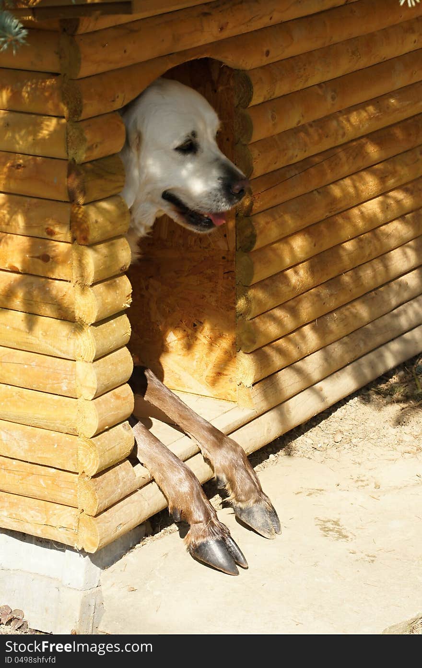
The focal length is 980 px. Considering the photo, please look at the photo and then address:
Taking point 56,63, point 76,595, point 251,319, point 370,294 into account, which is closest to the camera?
point 56,63

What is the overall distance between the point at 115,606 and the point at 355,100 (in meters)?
2.88

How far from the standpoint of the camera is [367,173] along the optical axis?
5.52 m

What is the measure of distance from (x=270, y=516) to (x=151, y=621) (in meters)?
0.86

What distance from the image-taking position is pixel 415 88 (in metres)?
5.78

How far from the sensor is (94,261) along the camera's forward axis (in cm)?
364

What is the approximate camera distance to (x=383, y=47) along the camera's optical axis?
530 cm

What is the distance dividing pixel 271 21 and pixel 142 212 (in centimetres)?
104

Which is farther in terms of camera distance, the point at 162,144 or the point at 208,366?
the point at 208,366

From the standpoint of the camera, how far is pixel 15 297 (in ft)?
12.6

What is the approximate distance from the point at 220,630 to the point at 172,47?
7.51 feet

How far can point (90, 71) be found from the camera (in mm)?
3414

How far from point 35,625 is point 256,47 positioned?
268cm

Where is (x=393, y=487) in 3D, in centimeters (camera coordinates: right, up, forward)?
(93, -78, 497)

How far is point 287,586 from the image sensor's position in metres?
4.12

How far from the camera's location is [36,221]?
12.1 feet

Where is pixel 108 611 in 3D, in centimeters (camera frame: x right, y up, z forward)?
(-42, -114, 403)

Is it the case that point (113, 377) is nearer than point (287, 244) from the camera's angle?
Yes

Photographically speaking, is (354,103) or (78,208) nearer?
(78,208)

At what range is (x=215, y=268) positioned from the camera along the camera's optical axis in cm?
491

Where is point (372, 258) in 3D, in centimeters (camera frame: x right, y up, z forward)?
(95, 44, 575)

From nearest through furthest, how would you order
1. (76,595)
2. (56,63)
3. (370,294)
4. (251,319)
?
(56,63) → (76,595) → (251,319) → (370,294)

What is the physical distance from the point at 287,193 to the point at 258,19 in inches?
35.8
